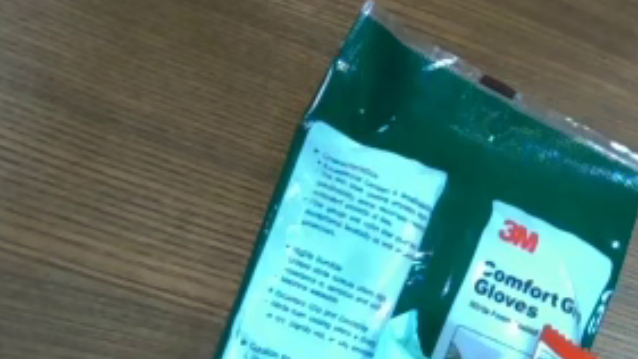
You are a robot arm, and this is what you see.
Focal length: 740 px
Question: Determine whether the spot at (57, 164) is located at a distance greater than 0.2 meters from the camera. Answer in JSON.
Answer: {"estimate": true}

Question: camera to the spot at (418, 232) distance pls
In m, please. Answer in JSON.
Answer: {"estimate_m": 0.254}

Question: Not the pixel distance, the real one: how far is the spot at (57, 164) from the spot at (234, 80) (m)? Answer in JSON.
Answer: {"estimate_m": 0.065}

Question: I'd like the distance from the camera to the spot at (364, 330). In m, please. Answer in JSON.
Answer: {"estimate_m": 0.242}

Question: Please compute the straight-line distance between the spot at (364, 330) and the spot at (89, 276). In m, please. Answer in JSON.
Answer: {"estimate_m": 0.090}

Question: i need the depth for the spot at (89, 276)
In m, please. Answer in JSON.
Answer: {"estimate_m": 0.237}

